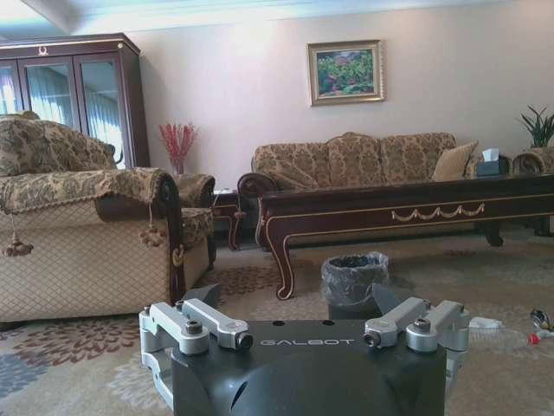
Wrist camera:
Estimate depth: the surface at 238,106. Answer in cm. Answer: 357
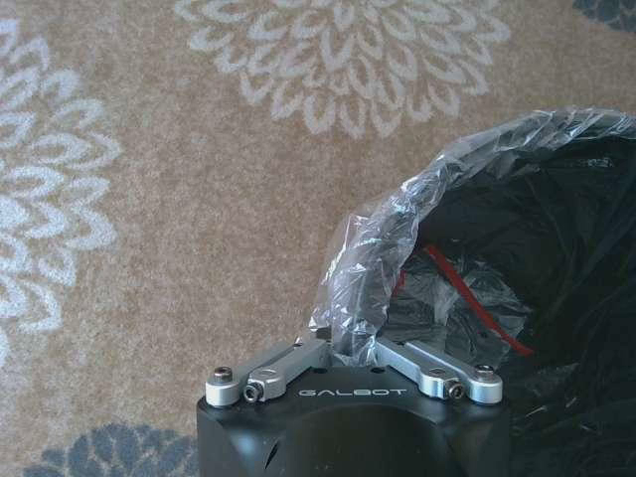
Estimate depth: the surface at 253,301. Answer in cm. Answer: 42
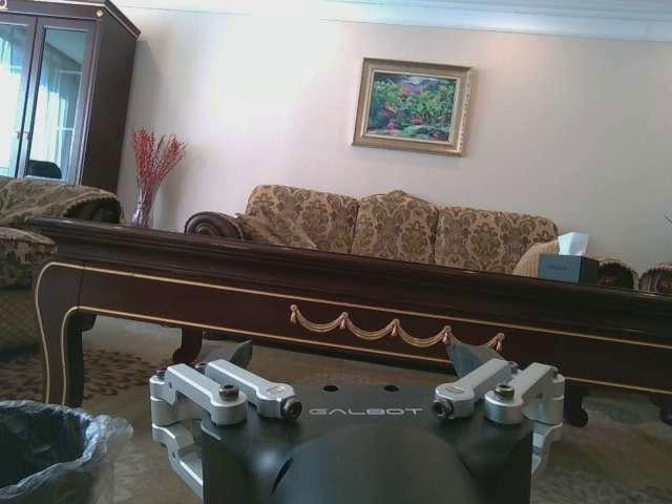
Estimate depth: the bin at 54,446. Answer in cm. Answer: 52
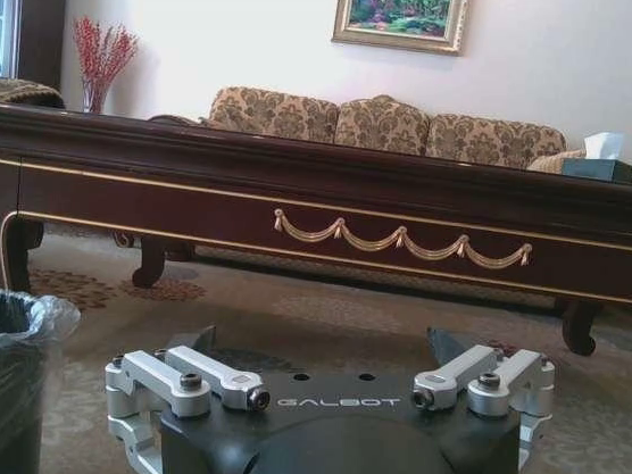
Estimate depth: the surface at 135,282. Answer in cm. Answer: 152
